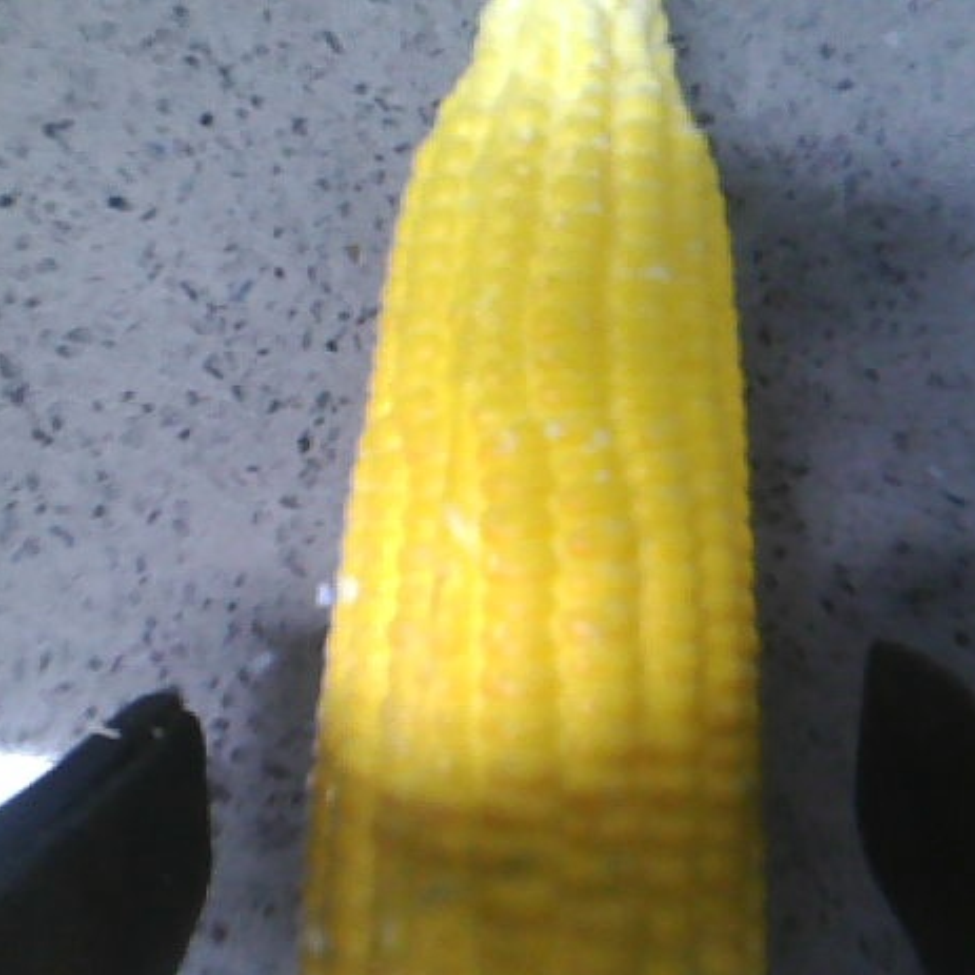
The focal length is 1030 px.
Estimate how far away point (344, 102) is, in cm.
15.2
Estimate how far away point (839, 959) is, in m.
0.14
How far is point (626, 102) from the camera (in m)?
0.12
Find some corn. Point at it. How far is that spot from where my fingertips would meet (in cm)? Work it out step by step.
Where the fingertips would meet: at (546, 763), depth ≈ 11.7 cm
Corn: at (533, 834), depth ≈ 9.9 cm
Forward = object depth - fingertip depth = 9.9 - 11.7 = -1.8 cm
Right of the fingertips ≈ -0.2 cm
Down from the fingertips ≈ 0.2 cm
Straight-line distance = sqrt(forward^2 + right^2 + down^2) = sqrt((-1.8)^2 + (-0.2)^2 + 0.2^2) = 1.8 cm
